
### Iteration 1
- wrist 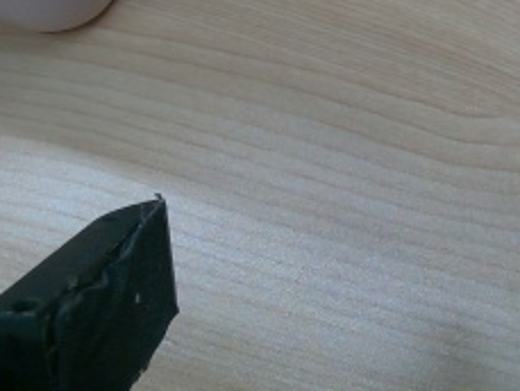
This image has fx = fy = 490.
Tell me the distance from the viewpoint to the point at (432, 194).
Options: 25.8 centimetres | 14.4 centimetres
14.4 centimetres
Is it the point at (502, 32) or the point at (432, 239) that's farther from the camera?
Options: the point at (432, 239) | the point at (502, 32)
the point at (502, 32)
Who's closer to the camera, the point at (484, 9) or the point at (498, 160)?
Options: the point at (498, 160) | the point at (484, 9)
the point at (498, 160)

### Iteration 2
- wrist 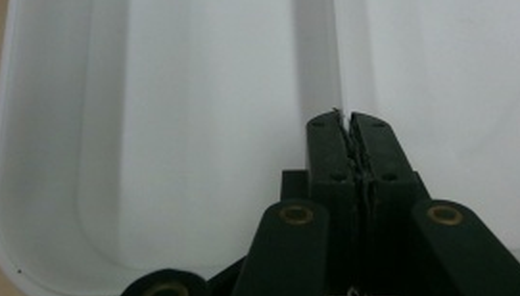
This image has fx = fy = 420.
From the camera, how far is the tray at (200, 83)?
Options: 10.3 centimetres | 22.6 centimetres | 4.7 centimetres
22.6 centimetres
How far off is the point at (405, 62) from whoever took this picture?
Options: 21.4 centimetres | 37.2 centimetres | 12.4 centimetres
21.4 centimetres
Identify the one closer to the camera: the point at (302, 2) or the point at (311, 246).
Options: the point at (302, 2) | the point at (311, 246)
the point at (311, 246)

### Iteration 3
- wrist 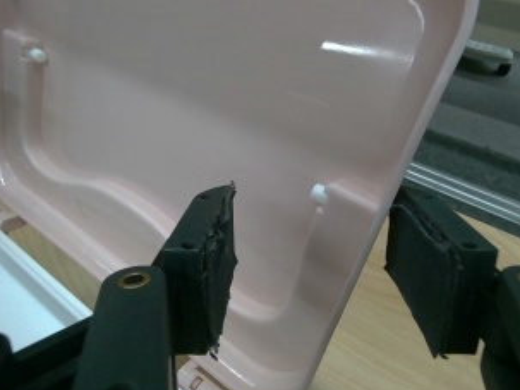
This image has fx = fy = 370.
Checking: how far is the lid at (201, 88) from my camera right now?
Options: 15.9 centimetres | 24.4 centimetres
15.9 centimetres
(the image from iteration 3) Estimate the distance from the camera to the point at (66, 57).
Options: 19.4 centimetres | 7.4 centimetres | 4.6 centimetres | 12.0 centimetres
19.4 centimetres

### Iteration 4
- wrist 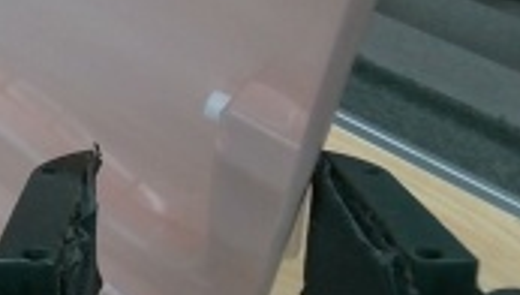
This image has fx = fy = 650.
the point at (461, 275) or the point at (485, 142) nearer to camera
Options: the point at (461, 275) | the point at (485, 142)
the point at (461, 275)
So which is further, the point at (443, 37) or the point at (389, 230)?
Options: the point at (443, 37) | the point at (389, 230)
the point at (443, 37)
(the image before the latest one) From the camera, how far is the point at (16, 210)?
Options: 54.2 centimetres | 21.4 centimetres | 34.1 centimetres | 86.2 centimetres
21.4 centimetres
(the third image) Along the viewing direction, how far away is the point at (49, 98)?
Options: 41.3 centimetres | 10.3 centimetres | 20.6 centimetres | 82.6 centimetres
20.6 centimetres
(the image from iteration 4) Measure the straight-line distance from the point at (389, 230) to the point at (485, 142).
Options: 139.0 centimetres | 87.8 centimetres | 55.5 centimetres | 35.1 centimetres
139.0 centimetres
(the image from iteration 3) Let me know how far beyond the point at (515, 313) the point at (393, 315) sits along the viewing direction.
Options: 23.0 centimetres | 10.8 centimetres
23.0 centimetres
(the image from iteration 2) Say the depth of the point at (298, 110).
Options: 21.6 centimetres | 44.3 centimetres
21.6 centimetres
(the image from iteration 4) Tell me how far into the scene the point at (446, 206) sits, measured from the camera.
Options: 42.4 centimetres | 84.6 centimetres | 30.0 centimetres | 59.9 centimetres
42.4 centimetres
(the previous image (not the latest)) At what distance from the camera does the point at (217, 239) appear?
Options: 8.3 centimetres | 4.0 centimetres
8.3 centimetres
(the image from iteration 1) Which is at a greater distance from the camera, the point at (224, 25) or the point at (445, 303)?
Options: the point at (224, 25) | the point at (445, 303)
the point at (224, 25)
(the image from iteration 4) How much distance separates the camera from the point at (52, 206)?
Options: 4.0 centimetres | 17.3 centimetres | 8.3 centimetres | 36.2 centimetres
8.3 centimetres
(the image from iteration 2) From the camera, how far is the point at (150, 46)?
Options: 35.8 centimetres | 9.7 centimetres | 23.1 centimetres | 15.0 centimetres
23.1 centimetres
